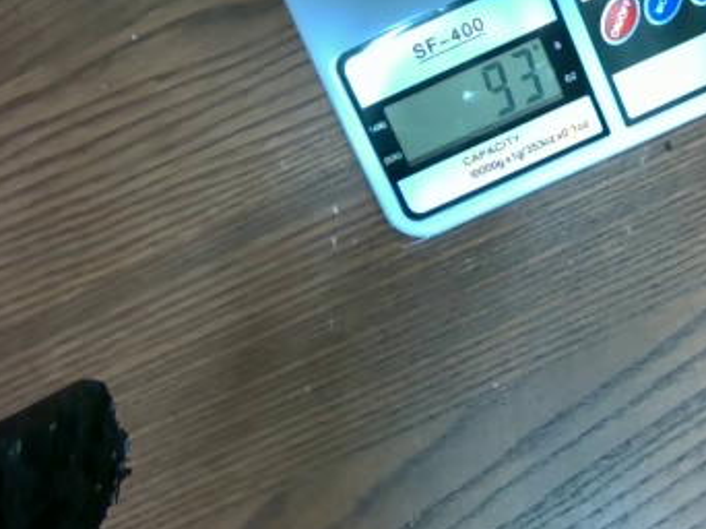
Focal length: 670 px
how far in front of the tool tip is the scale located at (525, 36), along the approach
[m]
approx. 0.130 metres
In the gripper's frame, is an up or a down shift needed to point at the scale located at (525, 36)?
up
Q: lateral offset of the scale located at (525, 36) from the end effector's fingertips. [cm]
right 2.4 centimetres
